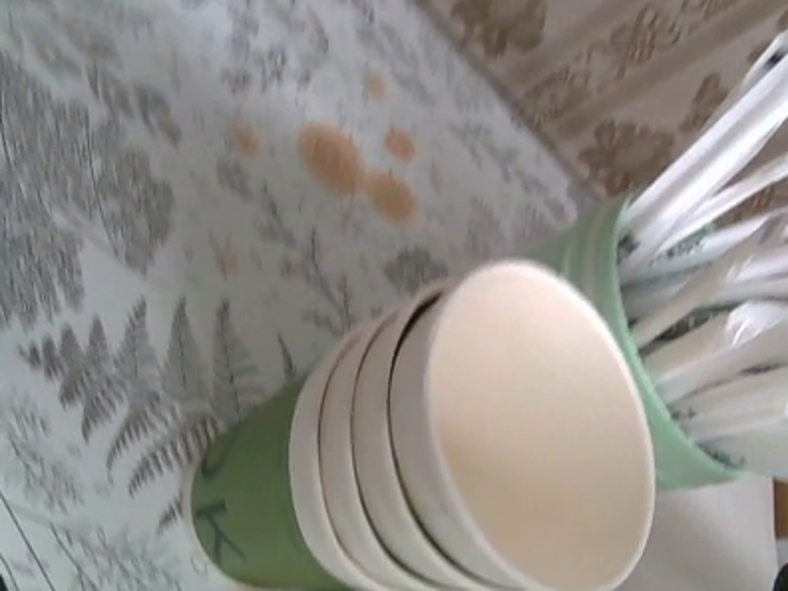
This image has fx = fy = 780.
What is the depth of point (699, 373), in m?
0.216
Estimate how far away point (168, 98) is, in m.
0.353
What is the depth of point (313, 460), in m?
0.208
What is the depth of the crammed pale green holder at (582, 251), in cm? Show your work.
Actual size ≈ 9.5 cm
Opposite edges: (576, 223), (685, 486)
Apparent size = √((685 - 576)² + (486 - 223)²) = 285 px
Depth = focal length · actual size / apparent size = 780 · 9.5 / 285 = 26.0 cm
